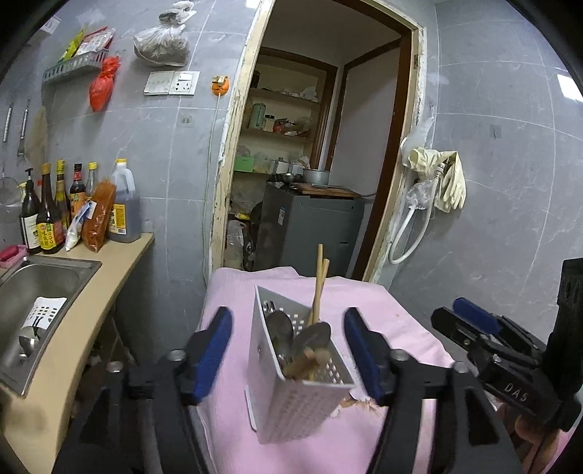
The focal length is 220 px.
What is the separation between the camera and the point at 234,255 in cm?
172.0

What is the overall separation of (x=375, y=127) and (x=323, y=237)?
816 millimetres

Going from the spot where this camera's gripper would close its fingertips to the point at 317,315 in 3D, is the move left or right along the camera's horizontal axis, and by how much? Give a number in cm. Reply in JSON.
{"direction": "right", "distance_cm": 3.3}

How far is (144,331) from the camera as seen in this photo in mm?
796

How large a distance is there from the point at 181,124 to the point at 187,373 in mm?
712

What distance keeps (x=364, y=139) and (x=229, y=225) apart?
1.192m

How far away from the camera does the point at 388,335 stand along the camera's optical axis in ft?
1.412

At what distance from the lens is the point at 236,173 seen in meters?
1.860

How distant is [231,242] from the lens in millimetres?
1655

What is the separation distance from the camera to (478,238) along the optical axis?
59.5cm

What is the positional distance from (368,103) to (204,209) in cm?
136.5

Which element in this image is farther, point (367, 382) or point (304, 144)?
point (304, 144)

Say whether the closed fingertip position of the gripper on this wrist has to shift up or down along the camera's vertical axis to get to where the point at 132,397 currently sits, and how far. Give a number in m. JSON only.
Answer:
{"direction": "down", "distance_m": 0.024}

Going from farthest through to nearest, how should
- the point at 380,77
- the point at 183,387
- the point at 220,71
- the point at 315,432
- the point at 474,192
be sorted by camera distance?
the point at 380,77 > the point at 474,192 > the point at 220,71 > the point at 315,432 > the point at 183,387

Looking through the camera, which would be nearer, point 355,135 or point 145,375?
point 145,375

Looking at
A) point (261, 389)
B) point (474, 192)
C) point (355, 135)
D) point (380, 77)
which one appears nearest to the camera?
point (261, 389)

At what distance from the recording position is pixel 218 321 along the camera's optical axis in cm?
10.8

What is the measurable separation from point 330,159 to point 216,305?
5.735 feet

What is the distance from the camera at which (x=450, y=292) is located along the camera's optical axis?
709 millimetres

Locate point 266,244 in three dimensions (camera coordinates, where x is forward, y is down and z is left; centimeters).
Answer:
(151.1, -6.5, 14.6)

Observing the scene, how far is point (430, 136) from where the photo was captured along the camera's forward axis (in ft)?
2.477

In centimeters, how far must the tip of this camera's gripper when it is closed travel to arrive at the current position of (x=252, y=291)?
34.4

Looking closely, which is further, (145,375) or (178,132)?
(178,132)

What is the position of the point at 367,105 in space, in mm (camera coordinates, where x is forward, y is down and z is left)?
(1259, -1054, -564)

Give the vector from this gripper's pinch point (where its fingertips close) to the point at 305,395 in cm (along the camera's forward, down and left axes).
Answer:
(1.5, 7.3, -1.3)

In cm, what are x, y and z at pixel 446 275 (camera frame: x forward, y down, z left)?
(74.0, 8.6, -63.8)

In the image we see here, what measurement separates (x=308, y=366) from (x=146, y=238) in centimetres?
69.7
